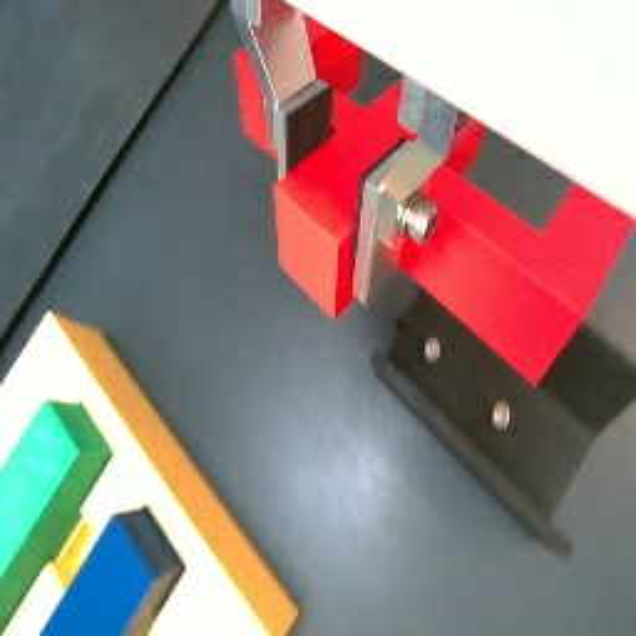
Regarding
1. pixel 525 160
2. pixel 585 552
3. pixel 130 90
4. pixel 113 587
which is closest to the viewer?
pixel 113 587

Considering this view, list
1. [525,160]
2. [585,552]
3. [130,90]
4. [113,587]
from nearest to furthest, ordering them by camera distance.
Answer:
1. [113,587]
2. [585,552]
3. [525,160]
4. [130,90]

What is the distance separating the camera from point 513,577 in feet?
0.761

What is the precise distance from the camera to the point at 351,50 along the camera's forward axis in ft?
0.728

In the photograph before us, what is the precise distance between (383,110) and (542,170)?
169 mm

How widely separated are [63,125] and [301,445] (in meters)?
0.286

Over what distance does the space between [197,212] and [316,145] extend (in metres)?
0.203

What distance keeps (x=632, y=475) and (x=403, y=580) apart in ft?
0.469

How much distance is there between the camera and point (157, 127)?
0.357 m

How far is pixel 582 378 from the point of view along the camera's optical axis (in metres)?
0.222

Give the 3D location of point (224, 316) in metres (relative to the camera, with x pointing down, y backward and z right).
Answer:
(-0.002, -0.307, -0.067)

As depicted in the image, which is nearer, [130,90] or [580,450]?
[580,450]

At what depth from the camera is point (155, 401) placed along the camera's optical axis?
30.7cm

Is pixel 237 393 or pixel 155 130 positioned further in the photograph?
pixel 155 130

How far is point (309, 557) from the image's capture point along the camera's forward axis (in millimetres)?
260

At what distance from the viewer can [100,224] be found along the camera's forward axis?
13.86 inches

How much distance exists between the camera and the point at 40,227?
0.338 metres

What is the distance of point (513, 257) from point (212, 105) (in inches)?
11.66

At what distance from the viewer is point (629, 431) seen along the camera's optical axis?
0.760 ft

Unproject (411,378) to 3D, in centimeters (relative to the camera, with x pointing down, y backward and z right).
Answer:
(2.9, -26.0, 6.7)

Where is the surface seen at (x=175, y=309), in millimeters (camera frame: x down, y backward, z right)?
(-7, -318, -111)

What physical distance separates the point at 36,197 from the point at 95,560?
0.813 ft
